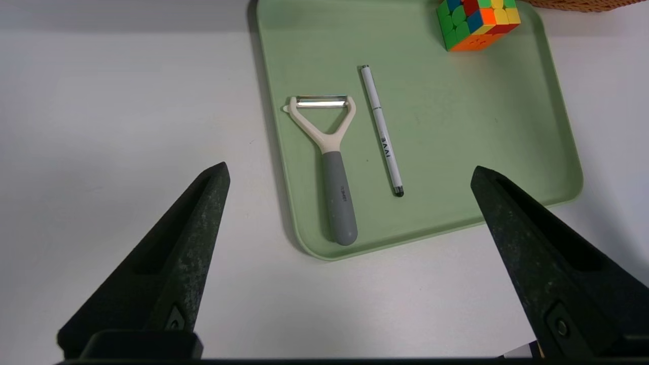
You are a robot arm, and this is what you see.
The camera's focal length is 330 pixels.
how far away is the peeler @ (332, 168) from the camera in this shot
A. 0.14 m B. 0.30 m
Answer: B
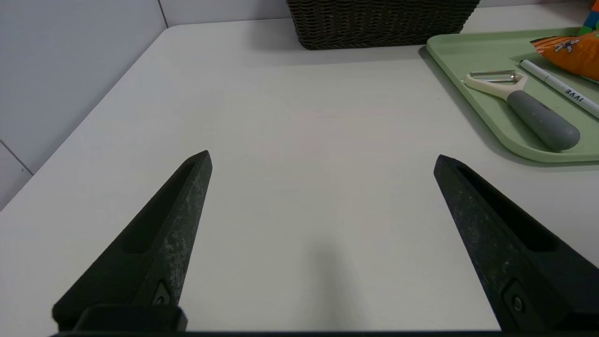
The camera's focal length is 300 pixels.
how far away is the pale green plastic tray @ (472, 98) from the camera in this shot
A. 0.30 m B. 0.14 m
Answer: A
